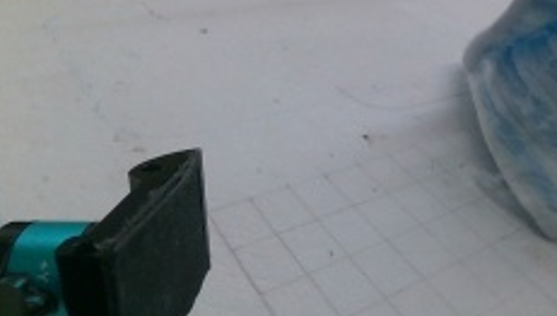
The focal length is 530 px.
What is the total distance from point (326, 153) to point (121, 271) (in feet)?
0.66

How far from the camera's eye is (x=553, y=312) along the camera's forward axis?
7.49 inches

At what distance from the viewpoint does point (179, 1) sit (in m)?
0.42

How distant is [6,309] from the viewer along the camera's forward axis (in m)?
0.07

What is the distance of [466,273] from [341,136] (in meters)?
0.10

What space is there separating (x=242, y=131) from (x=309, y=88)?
0.07m

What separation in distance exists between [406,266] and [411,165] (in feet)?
0.23

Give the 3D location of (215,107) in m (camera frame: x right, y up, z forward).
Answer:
(-0.033, 0.028, 0.294)

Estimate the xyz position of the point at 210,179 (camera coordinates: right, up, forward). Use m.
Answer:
(-0.030, -0.010, 0.243)

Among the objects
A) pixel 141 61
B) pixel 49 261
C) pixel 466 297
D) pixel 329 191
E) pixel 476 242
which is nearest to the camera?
pixel 49 261

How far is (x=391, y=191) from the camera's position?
0.24 meters

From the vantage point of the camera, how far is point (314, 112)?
0.30 meters

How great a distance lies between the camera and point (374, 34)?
15.60 inches

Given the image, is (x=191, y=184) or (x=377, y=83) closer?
(x=191, y=184)

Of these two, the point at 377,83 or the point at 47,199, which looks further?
the point at 377,83

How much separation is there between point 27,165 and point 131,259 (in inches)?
7.54

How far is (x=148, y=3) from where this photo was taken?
0.40 metres

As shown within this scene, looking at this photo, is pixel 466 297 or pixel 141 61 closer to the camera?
pixel 466 297

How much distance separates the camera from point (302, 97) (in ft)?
1.02

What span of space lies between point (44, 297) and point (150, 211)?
0.061 feet

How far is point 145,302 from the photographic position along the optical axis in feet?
0.25

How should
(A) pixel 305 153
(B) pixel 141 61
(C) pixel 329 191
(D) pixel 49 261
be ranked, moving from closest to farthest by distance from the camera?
(D) pixel 49 261 → (C) pixel 329 191 → (A) pixel 305 153 → (B) pixel 141 61

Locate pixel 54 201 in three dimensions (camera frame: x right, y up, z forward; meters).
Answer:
(-0.090, -0.018, 0.225)
